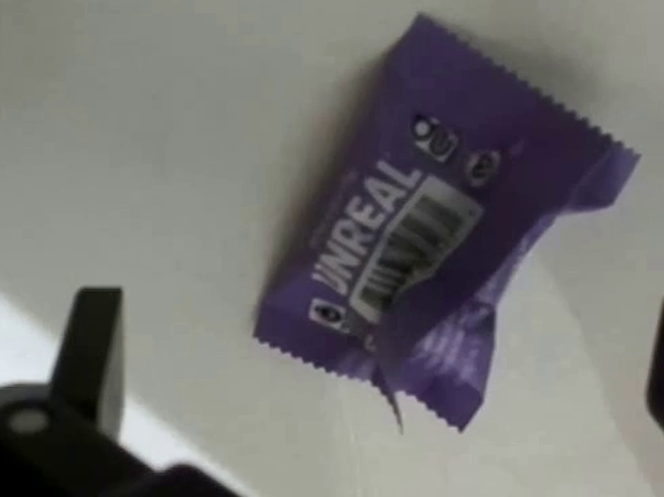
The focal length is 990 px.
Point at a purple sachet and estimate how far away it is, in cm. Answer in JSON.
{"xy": [472, 159], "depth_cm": 18.0}
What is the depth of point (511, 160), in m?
0.179
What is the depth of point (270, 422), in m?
0.221
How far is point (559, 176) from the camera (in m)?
0.177
